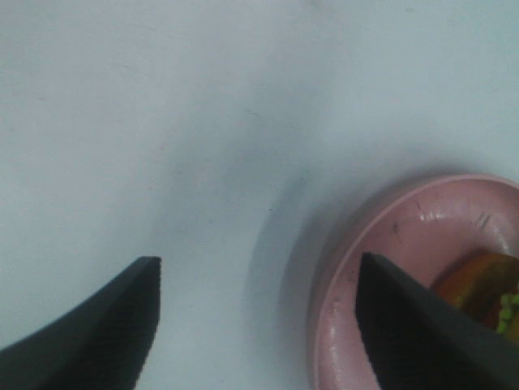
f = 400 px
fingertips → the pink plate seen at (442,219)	0.190 m.
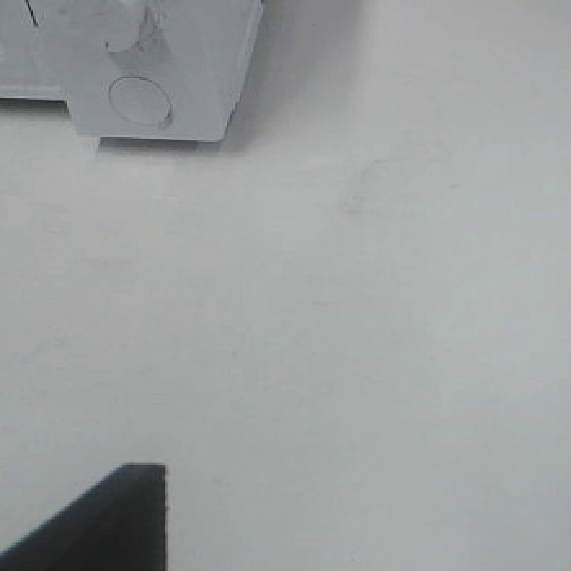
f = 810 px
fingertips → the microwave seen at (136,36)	0.391 m.
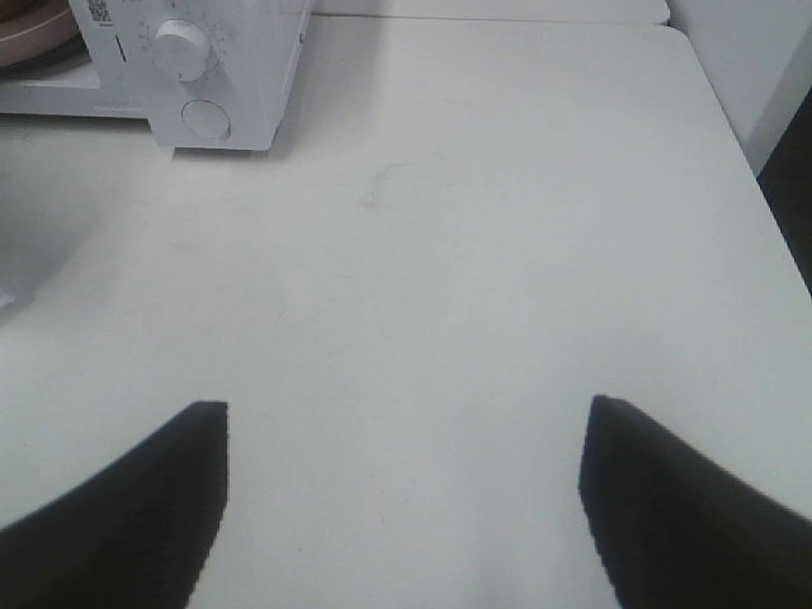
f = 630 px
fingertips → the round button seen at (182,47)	0.388 m.
